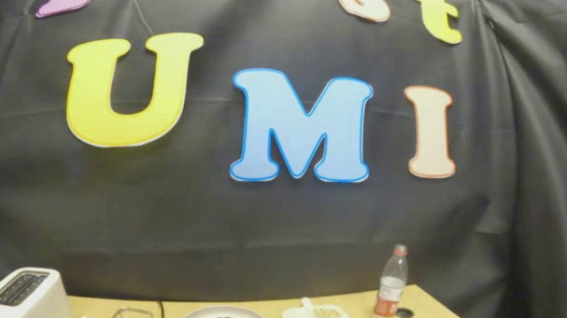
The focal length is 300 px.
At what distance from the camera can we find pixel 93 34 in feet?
2.03

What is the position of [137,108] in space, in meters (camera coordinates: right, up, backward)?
(-0.349, 0.155, -0.665)

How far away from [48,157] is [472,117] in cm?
128.2

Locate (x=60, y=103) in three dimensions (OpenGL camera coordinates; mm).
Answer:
(-563, 199, -608)

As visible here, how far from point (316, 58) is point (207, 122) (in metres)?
0.34

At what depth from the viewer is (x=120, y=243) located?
26.24 inches

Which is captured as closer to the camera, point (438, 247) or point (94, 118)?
point (94, 118)

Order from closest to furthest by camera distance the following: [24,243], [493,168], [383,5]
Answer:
[24,243] < [383,5] < [493,168]

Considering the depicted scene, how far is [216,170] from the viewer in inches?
28.02

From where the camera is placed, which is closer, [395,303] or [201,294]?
[395,303]

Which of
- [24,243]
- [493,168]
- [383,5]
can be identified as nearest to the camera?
[24,243]

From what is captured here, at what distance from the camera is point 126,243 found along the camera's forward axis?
67.0 cm

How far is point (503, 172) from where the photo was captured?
91.0cm

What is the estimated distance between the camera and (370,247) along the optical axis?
0.81 meters

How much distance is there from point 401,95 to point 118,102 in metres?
0.76

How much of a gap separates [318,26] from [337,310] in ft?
2.84

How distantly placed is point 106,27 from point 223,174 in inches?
22.47

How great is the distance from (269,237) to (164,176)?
32.2cm

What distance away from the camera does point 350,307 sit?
71.0 cm

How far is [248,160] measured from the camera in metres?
0.73

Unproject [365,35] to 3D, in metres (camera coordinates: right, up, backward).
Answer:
(0.239, 0.417, -0.782)

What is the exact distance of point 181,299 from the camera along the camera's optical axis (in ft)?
2.32
